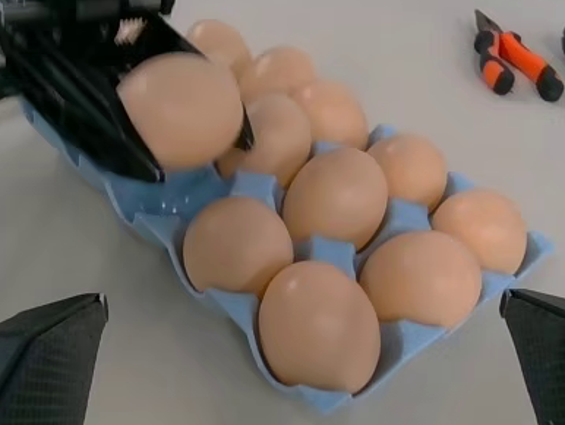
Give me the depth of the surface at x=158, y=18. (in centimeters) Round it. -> 25 cm.
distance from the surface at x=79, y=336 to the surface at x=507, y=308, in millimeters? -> 75 mm.
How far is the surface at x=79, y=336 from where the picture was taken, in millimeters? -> 89 mm.
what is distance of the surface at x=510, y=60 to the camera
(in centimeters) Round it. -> 48 cm.
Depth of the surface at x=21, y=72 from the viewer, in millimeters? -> 225 mm.
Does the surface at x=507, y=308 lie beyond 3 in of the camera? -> Yes.
